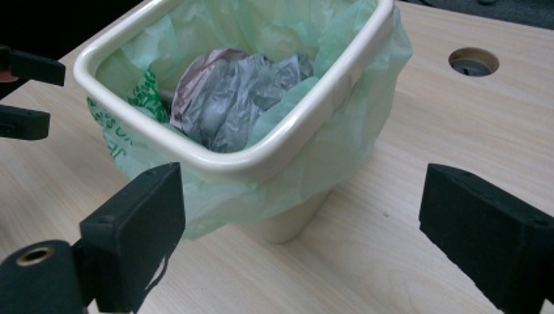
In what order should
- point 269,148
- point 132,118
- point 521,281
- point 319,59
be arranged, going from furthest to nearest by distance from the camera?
point 319,59 > point 132,118 > point 269,148 > point 521,281

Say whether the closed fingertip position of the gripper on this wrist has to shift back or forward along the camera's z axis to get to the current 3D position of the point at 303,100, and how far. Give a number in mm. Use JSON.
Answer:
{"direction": "forward", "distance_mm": 20}

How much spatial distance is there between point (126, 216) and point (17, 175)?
39.6cm

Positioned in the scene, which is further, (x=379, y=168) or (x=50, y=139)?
(x=50, y=139)

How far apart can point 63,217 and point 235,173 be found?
28.0cm

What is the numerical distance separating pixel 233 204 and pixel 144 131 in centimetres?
6.0

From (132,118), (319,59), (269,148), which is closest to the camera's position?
(269,148)

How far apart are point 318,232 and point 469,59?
0.921 feet

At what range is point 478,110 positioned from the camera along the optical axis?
0.285 m

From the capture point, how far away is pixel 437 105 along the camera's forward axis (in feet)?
0.972

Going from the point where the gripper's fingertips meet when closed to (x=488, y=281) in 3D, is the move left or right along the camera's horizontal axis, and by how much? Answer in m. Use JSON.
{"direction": "right", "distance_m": 0.044}

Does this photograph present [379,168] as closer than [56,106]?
Yes

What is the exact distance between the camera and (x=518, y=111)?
0.277m

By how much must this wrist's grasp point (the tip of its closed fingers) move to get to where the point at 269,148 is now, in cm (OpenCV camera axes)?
(-1.2, -1.0, 1.1)

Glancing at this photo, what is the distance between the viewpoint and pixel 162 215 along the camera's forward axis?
0.078m

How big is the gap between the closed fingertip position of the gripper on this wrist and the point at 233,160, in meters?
0.028

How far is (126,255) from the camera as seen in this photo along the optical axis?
0.202ft

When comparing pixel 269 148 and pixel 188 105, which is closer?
pixel 269 148

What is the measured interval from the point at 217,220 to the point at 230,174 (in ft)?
0.069

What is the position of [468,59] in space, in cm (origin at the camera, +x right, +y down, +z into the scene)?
(22.9, -11.6, 33.7)

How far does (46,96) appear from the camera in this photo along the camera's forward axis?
0.420 m

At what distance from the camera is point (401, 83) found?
0.321m

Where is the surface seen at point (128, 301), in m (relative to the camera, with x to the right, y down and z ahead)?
(-0.033, 0.033, 0.063)

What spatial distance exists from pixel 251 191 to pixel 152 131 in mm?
57

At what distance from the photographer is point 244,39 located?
0.255 meters

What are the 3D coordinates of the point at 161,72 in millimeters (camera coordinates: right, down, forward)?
(-86, -63, 211)

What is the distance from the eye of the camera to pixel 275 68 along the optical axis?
8.87 inches
